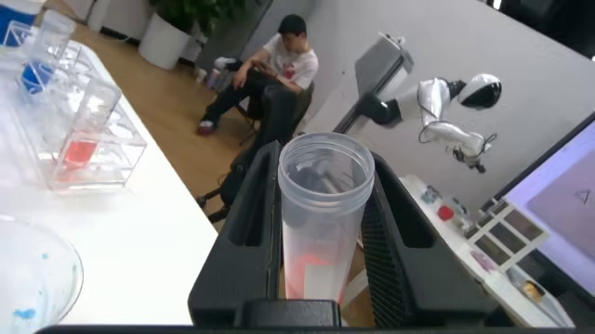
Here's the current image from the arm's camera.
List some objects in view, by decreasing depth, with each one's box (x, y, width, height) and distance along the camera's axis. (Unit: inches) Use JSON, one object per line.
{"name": "white plant pot", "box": [139, 13, 52, 57], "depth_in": 106.8}
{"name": "green potted plant", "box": [139, 0, 106, 70], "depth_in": 105.3}
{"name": "large display screen", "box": [505, 122, 90, 173], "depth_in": 82.8}
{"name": "red object", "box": [438, 205, 17, 16], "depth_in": 63.1}
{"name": "black office chair", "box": [196, 84, 118, 139], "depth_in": 41.8}
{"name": "clear test tube rack", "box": [1, 22, 146, 168], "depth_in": 14.8}

